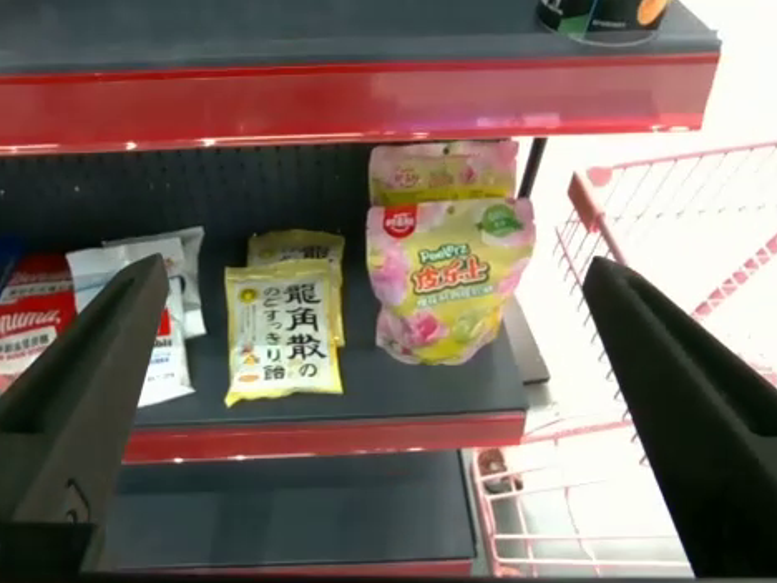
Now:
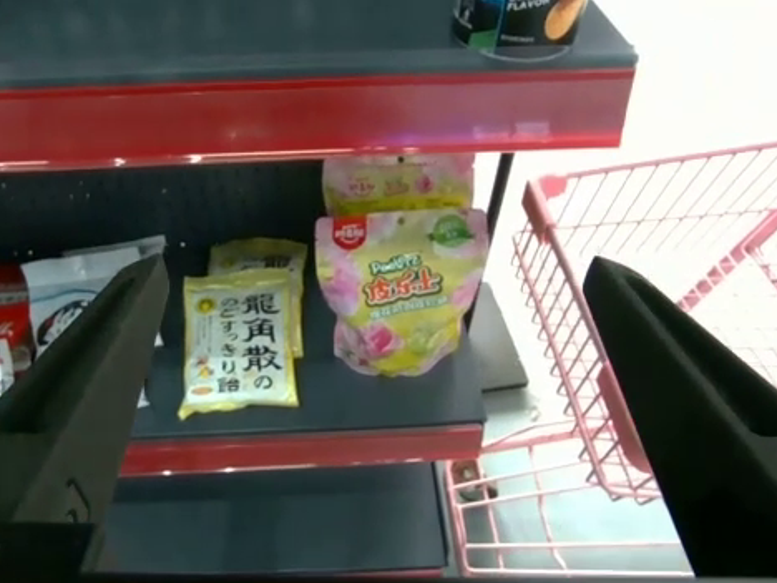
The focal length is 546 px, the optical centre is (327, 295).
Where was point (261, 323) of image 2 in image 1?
[304, 312]
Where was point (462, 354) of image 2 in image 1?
[501, 344]
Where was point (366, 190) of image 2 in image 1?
[411, 181]
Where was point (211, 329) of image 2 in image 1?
[255, 318]
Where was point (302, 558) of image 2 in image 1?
[334, 548]
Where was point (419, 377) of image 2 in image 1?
[460, 366]
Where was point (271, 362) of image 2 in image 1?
[315, 351]
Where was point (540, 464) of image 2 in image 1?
[565, 457]
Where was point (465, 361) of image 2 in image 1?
[504, 351]
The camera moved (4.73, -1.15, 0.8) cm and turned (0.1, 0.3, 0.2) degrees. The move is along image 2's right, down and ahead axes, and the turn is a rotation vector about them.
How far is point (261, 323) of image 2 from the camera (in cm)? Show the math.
Match in image 1: (304, 312)
Lens distortion: small
With the camera's turn undone = (304, 312) rotated by (-0.1, -0.3, -0.2) degrees = (301, 313)
Parallax in x = 301 - 261 = 40 px
Pixels from centre = 301 - 327 = -26 px
Depth = (focal length * move right - pixels from centre * move ahead) / parallax = (546 * 4.73 - (-26) * 0.8) / 40 = (2582.58 - (-20.8)) / 40 = 2603.38 / 40 = 65.1 cm
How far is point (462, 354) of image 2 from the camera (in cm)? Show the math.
Match in image 1: (501, 344)
Lens distortion: small
With the camera's turn undone = (501, 344) rotated by (-0.1, -0.3, -0.2) degrees = (498, 344)
Parallax in x = 498 - 462 = 36 px
Pixels from centre = 498 - 327 = 171 px
Depth = (focal length * move right - pixels from centre * move ahead) / parallax = (546 * 4.73 - 171 * 0.8) / 36 = (2582.58 - 136.8) / 36 = 2445.78 / 36 = 67.9 cm
